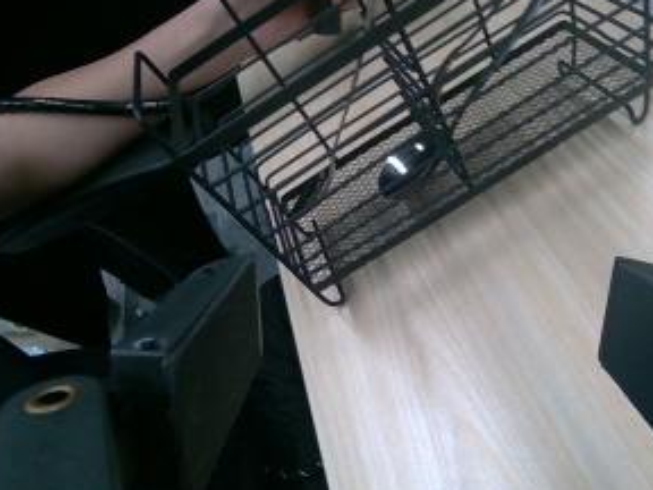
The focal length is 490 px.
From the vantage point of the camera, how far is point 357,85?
391mm

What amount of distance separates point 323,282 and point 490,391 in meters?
0.097

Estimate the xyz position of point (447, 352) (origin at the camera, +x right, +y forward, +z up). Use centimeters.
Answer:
(5.9, 23.5, -5.3)

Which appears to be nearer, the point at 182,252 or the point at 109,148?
the point at 109,148

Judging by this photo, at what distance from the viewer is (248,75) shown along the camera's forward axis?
19.62 inches

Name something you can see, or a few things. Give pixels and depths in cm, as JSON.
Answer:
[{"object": "spoon", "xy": [409, 169], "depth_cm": 26.2}]

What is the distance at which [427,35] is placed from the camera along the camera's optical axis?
389 mm

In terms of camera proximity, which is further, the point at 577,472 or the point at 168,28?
the point at 168,28

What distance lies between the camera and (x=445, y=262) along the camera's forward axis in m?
0.264

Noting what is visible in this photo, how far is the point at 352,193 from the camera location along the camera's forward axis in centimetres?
32.1

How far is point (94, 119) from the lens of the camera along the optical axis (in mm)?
424

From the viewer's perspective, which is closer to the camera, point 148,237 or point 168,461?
point 168,461

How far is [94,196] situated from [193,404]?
42.0cm

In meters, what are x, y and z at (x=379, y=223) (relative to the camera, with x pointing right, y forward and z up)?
(0.033, 0.295, 0.013)

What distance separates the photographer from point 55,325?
3.628ft

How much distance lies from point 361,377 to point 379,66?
25.7 centimetres

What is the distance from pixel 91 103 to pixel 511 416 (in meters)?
0.389

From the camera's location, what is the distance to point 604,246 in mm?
221
